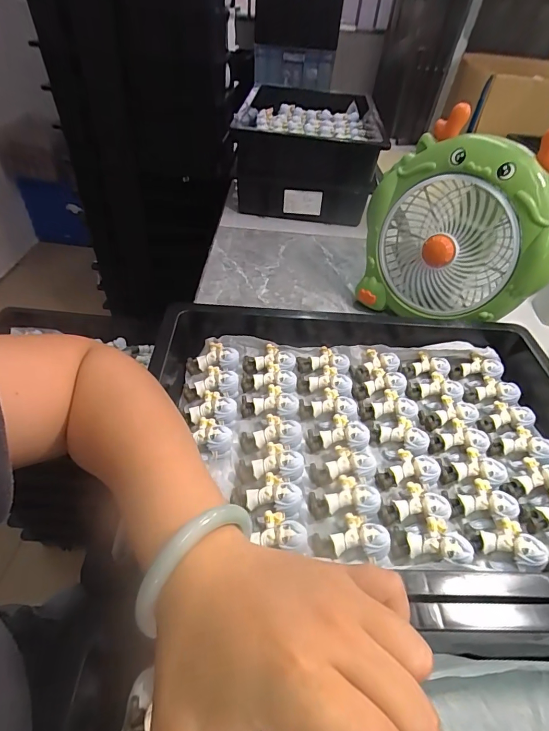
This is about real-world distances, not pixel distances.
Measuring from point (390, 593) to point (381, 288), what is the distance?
1.648 ft

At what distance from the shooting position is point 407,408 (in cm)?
41.6

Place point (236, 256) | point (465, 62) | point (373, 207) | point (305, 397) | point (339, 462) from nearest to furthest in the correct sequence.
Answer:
point (339, 462) → point (305, 397) → point (373, 207) → point (236, 256) → point (465, 62)

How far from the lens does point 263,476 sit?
365 mm

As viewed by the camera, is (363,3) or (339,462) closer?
(339,462)

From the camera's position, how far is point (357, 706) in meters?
0.12

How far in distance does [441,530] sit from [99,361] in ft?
1.01

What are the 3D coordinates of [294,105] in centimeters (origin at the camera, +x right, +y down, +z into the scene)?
(5.0, -64.8, 95.2)

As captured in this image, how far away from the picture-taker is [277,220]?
32.68 inches

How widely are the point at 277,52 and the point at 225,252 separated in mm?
1396

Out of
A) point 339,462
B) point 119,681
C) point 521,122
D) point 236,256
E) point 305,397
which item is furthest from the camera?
point 521,122

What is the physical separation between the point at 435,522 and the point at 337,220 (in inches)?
26.40

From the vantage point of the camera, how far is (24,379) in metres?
0.23

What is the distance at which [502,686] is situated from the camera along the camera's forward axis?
290mm

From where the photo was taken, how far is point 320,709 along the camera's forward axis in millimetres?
114

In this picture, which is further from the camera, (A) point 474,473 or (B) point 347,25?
(B) point 347,25

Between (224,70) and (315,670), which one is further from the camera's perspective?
(224,70)

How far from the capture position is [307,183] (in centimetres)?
76.4

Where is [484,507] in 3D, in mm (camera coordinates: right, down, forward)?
(191, 129, 347)

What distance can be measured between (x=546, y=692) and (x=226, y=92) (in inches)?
47.98

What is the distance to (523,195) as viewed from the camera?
1.418ft

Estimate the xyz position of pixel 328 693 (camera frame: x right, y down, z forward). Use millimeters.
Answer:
(17, 101, 117)

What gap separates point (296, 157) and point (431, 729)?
0.79 metres
